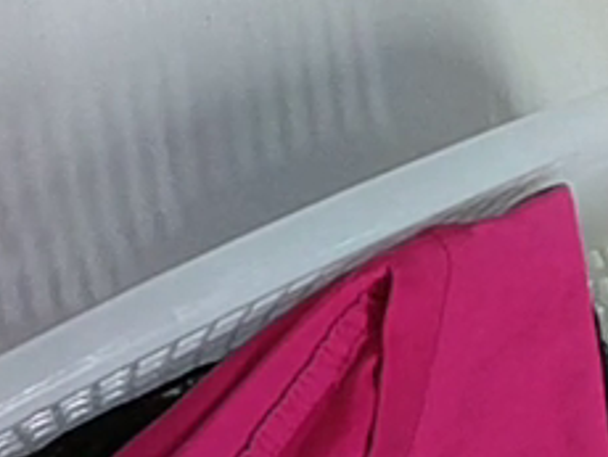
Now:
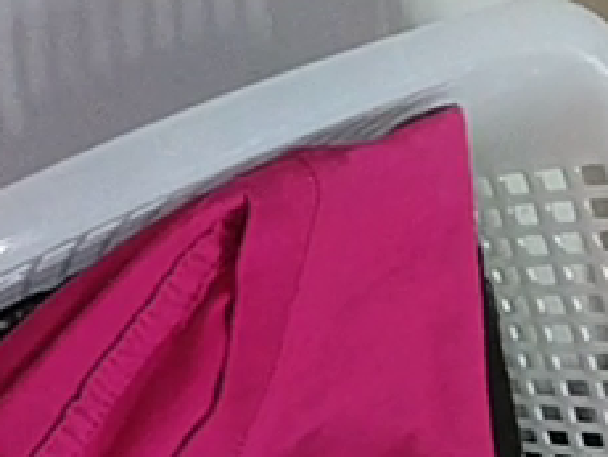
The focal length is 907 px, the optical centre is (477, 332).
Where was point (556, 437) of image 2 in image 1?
out of view
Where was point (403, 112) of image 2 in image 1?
[518, 192]
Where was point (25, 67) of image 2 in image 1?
[178, 173]
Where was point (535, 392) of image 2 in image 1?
out of view
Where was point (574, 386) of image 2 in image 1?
out of view
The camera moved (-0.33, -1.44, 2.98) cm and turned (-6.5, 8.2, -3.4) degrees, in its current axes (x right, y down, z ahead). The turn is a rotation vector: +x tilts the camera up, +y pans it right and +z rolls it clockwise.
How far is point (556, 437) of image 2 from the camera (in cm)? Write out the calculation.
Match in image 1: out of view, so can't triangulate
Depth: about 31.9 cm
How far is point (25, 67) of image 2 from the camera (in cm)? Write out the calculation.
Match in image 1: (178, 173)
Lens distortion: too large to triangulate
Depth: about 23.5 cm
